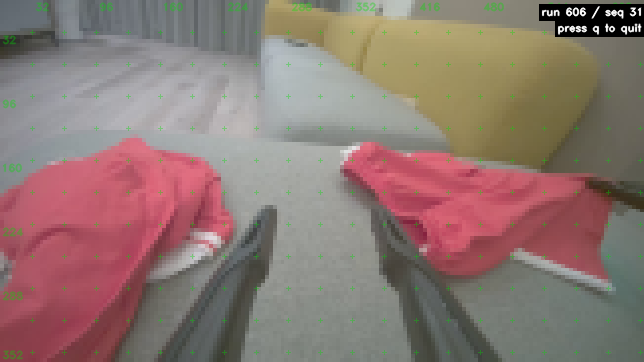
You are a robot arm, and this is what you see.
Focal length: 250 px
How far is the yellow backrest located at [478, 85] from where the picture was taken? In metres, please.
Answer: around 0.741 metres
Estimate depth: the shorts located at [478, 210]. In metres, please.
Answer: around 0.252 metres
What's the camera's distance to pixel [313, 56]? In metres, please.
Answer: around 1.504 metres
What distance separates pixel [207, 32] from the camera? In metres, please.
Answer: around 3.026 metres
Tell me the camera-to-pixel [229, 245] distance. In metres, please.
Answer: around 0.212 metres
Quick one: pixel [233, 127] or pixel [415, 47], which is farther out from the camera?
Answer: pixel [233, 127]
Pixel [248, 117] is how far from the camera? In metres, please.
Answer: around 1.453 metres
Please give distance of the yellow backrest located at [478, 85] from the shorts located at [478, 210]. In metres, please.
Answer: around 0.679 metres
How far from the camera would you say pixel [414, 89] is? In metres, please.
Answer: around 1.035 metres
